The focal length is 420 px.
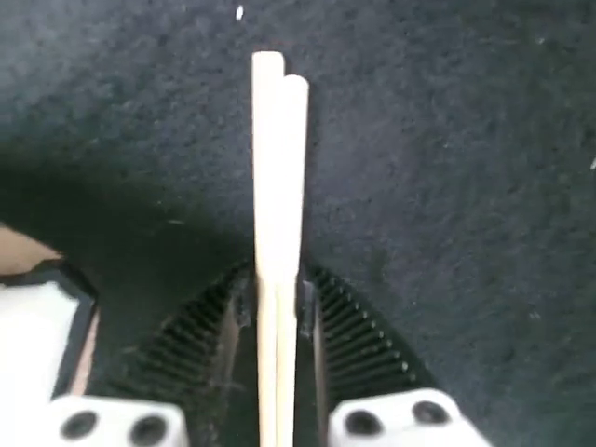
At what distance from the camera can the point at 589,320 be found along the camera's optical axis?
137 millimetres

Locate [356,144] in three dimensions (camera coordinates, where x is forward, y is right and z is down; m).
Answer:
(0.113, 0.017, -0.019)

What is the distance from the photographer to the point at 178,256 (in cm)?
12.9

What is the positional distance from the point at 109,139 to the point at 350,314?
78 millimetres

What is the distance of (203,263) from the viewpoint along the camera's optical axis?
0.130 m

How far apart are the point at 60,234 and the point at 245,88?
0.070 m

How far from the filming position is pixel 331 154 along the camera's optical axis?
114mm

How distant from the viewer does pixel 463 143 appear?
0.367 feet

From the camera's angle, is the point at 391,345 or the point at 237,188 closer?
the point at 391,345

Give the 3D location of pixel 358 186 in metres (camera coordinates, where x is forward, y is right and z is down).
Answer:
(0.118, 0.018, -0.009)

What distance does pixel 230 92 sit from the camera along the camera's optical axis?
107mm

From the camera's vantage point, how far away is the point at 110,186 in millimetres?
118

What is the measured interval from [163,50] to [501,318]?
0.128 m

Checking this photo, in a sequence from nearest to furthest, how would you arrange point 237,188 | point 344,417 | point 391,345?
point 344,417, point 391,345, point 237,188

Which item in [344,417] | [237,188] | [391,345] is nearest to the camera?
[344,417]

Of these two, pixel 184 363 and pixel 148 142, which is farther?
pixel 148 142

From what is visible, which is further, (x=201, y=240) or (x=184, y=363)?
(x=201, y=240)

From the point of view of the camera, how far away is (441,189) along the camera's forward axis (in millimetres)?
118

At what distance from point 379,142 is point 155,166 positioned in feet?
0.199

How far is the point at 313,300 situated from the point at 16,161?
0.090m

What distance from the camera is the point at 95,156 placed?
114 millimetres

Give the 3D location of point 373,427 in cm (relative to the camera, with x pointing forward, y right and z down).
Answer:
(7.8, 1.5, 3.8)

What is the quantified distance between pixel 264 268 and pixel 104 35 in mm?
74
